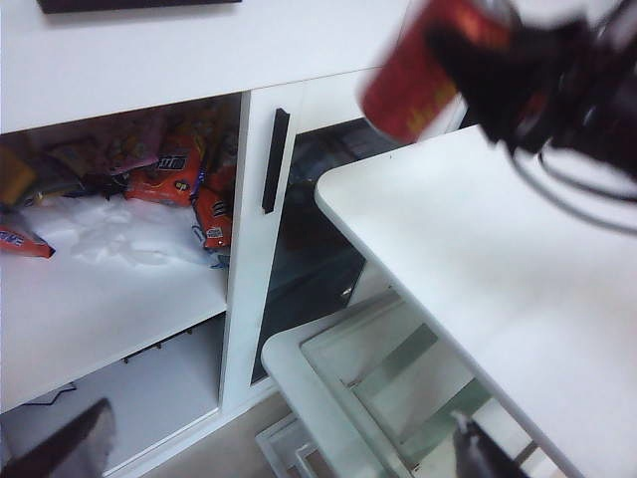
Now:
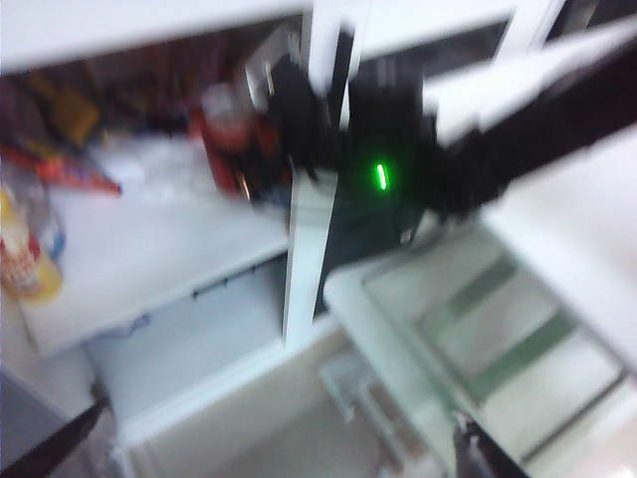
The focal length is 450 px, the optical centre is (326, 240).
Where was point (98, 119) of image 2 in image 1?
[32, 178]
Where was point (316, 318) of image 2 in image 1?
[253, 382]
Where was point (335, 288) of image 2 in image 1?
[273, 350]
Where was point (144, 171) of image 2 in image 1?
[78, 231]
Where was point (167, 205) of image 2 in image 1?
[100, 267]
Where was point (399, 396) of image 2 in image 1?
[334, 463]
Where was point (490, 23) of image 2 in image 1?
hidden
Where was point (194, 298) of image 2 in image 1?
[126, 362]
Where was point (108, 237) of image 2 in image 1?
[34, 300]
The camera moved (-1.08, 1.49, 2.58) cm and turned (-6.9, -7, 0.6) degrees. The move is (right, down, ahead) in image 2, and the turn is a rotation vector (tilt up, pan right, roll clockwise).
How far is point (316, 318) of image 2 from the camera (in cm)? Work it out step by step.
Match in image 1: (253, 382)
Lens distortion: small
Corrected for the turn = (253, 382) rotated by (6.9, 7, -0.6) degrees = (311, 323)
Disparity in x = 311 - 316 = -5 px, too small to triangulate
Estimated depth ~ 105.0 cm
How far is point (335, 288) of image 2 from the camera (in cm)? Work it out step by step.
Match in image 1: (273, 350)
Lens distortion: small
Corrected for the turn = (273, 350) rotated by (6.9, 7, -0.6) degrees = (330, 294)
Disparity in y = 294 - 288 = 6 px, too small to triangulate
Estimated depth ~ 84.0 cm
